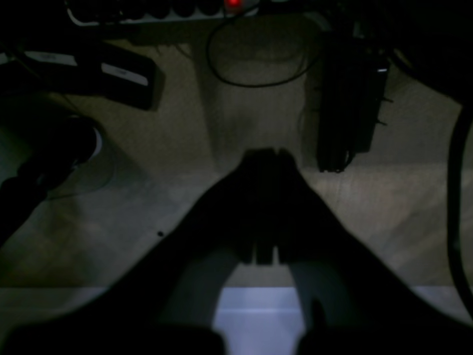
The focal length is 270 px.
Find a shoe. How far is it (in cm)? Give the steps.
Location: (74, 144)
Edge pixels: (35, 182), (95, 123)
Span in pixels = √((95 − 35)² + (182 − 123)²) = 84 px
True span ≈ 19.4 cm
Distance = focal length × true span / span in pixels = 270 × 19.4 / 84 = 62.4 cm
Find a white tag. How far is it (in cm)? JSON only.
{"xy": [109, 69], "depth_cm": 56.3}
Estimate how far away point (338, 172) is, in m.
0.737
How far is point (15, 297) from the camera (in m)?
1.134
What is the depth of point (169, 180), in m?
0.824
